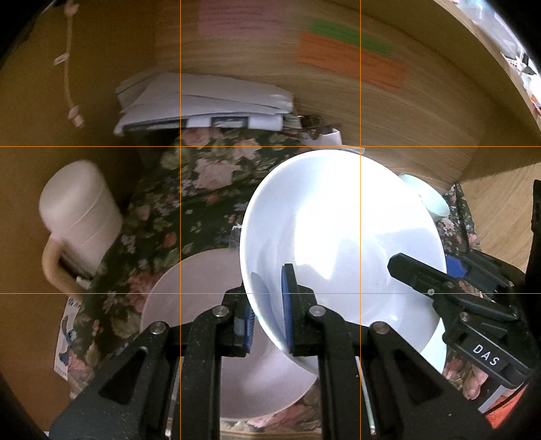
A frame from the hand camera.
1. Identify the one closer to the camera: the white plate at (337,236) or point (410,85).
Should be the white plate at (337,236).
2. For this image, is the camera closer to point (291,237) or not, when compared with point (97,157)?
yes
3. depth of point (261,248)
The camera is 0.119 m from point (261,248).
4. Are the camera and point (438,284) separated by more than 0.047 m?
yes
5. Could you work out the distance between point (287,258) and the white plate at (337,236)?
About 0.042 m apart.
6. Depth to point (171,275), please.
About 0.164 m from the camera.
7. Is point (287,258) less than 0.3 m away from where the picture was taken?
yes
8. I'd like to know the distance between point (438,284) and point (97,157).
0.363 m
